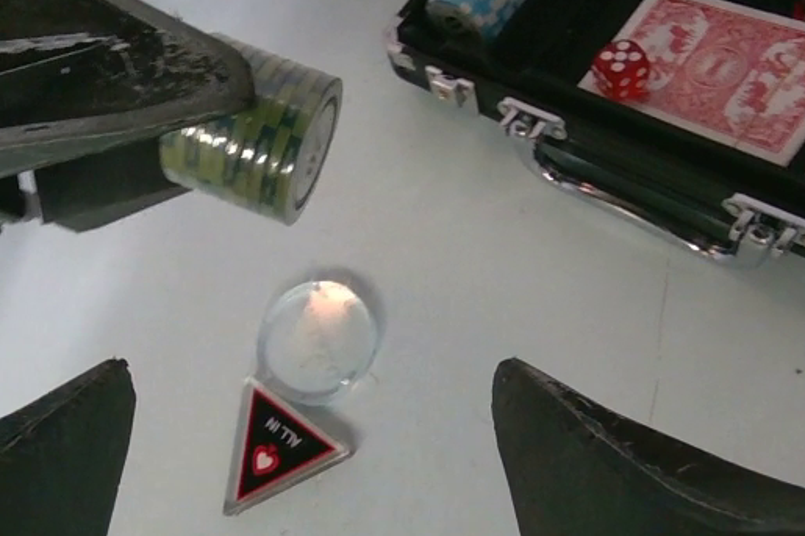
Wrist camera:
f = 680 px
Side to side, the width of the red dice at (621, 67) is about 23 millimeters.
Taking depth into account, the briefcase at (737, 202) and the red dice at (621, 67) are 73 millimeters apart.
